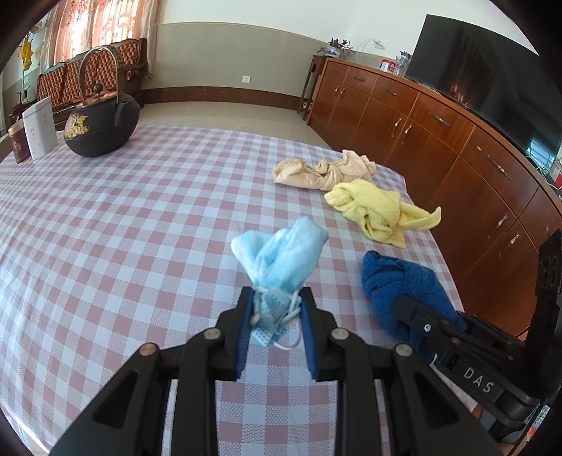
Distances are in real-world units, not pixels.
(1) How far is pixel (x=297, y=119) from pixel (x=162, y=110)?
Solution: around 141.0 cm
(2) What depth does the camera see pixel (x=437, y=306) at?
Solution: around 12.1 cm
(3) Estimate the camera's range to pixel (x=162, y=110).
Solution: around 164.4 cm
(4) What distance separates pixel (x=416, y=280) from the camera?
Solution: around 13.7 cm
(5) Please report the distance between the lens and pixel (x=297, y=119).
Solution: around 201.5 cm
